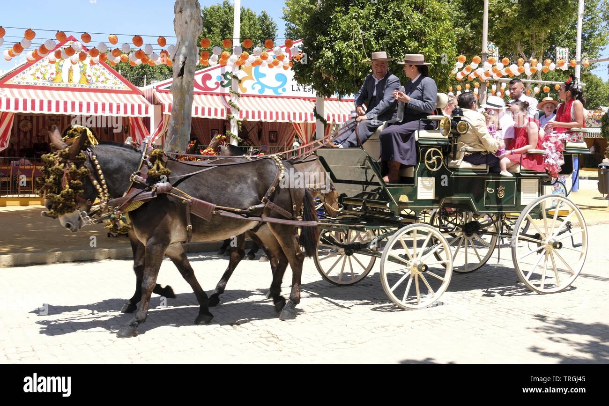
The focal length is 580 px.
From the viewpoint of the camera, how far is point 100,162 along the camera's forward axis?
5.50m

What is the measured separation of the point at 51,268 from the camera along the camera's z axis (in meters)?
8.77

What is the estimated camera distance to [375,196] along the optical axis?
22.1ft

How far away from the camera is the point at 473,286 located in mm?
7746

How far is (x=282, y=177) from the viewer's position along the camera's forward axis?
20.7 feet

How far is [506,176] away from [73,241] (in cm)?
782

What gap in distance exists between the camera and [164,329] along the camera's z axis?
564 centimetres

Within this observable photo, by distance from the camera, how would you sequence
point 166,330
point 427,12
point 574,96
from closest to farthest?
point 166,330 → point 574,96 → point 427,12

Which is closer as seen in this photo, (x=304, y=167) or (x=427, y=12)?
(x=304, y=167)

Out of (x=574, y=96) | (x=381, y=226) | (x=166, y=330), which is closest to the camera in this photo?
(x=166, y=330)

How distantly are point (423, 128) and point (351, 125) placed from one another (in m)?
0.88

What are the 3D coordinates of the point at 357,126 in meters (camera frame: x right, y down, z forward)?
(0.63, -0.91, 6.91)

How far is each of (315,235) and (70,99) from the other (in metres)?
13.3

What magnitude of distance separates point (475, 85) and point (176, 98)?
599 inches

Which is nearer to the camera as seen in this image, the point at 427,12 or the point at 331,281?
the point at 331,281

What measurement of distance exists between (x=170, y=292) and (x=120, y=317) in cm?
71

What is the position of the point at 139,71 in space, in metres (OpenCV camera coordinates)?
(-16.29, -12.94, 56.97)

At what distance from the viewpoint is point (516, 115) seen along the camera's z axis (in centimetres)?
765

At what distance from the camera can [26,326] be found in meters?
5.62

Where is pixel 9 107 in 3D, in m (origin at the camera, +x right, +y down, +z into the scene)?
(-8.35, -2.72, 16.36)

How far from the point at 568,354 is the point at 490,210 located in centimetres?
251

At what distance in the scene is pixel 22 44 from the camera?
35.0 feet

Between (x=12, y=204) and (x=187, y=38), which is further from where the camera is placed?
(x=12, y=204)
